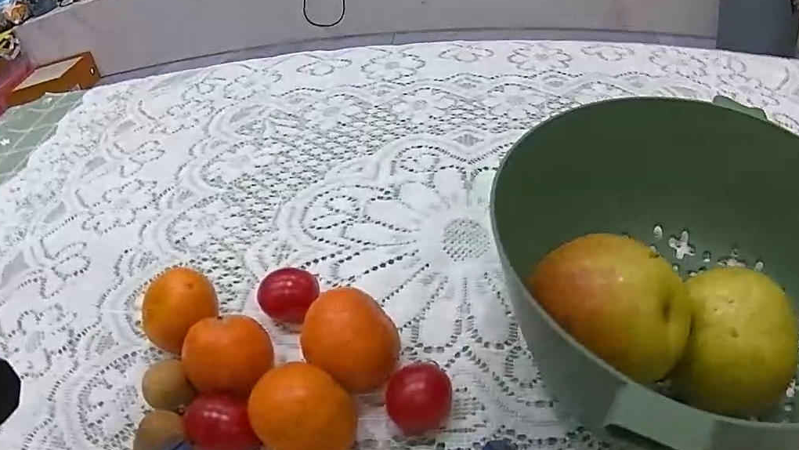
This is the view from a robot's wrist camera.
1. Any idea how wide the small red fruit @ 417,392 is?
3 centimeters
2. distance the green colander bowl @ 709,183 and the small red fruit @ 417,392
20 centimeters
